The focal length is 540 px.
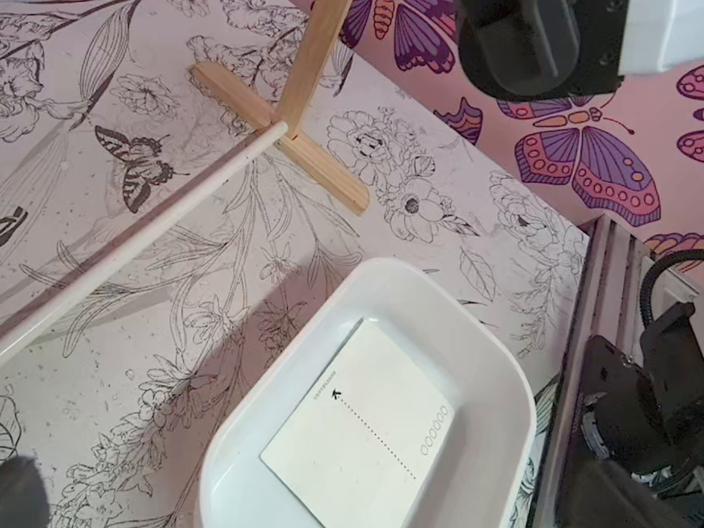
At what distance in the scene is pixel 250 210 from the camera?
0.486 metres

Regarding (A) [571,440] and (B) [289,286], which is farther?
(A) [571,440]

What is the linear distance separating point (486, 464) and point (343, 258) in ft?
0.635

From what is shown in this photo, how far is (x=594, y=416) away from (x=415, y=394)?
16.6cm

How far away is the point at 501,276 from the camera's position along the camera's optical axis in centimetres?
58.3

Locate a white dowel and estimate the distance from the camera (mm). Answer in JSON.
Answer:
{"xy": [3, 350], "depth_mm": 324}

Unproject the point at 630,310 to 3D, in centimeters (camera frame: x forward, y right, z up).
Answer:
(64.1, 30.7, -4.4)

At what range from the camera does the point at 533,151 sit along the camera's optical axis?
724 mm

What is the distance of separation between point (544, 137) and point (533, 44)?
1.777ft

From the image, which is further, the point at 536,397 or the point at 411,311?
the point at 536,397

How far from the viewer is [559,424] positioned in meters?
0.514

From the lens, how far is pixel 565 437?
1.661 ft

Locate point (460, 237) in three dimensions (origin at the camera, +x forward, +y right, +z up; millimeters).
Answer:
(589, 112, 30)

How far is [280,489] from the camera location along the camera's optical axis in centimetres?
37.4

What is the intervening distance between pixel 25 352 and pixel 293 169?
0.926 feet

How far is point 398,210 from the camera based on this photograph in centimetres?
57.0

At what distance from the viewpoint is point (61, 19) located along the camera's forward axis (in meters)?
0.505

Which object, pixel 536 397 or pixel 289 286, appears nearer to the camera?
pixel 289 286
